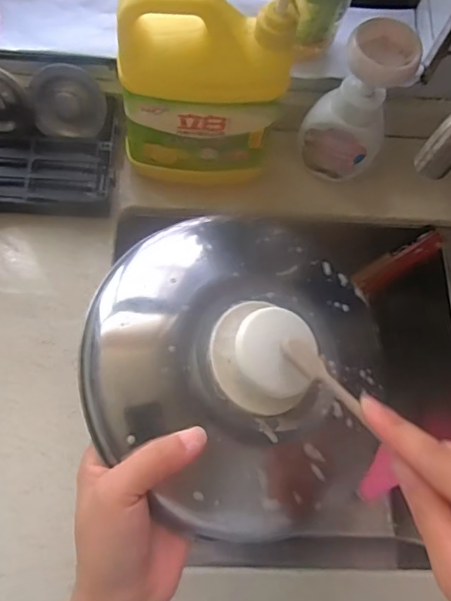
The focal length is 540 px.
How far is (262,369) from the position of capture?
11.86 inches

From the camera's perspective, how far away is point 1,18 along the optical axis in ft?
1.800

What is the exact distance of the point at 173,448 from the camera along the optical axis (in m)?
0.285

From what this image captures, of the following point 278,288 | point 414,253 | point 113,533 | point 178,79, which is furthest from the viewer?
point 414,253

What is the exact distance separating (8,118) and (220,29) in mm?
278

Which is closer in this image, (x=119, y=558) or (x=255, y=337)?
(x=119, y=558)

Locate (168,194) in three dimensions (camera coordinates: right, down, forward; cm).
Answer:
(-6.4, -11.8, 58.8)

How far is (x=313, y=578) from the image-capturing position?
475mm

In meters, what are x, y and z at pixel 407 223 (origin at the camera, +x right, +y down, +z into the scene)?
(0.210, -0.089, 0.632)

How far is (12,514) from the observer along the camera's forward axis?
476mm

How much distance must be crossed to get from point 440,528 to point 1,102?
0.550 metres

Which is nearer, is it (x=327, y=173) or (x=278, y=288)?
(x=278, y=288)

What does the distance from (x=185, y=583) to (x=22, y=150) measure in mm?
469

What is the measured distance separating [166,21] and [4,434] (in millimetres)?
388

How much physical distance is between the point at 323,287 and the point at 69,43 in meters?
0.382

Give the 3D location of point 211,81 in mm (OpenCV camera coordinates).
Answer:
(-12, -185, 445)

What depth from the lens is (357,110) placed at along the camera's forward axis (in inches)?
20.38

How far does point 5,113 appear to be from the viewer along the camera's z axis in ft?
1.851

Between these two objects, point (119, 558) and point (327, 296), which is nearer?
point (119, 558)

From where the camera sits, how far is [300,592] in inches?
18.59

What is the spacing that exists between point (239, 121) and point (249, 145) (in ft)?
0.122

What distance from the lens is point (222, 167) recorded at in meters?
0.556

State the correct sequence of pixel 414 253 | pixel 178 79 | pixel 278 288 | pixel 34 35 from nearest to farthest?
pixel 278 288 → pixel 178 79 → pixel 34 35 → pixel 414 253
